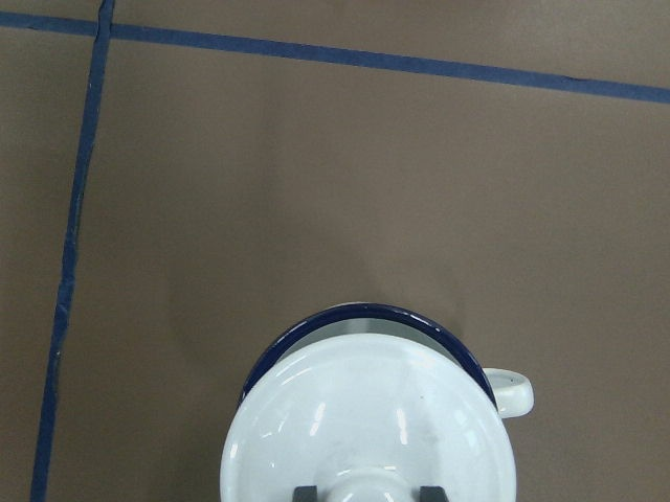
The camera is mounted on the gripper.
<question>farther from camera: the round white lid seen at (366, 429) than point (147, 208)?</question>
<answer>Nope</answer>
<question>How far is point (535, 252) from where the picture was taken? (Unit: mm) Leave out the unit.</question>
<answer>307</answer>
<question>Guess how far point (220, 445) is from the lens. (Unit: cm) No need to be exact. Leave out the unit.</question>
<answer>30</answer>
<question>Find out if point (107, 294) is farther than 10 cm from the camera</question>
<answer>Yep</answer>
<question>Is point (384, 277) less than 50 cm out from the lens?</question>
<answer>Yep</answer>
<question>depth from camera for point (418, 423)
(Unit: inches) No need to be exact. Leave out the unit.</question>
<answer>7</answer>
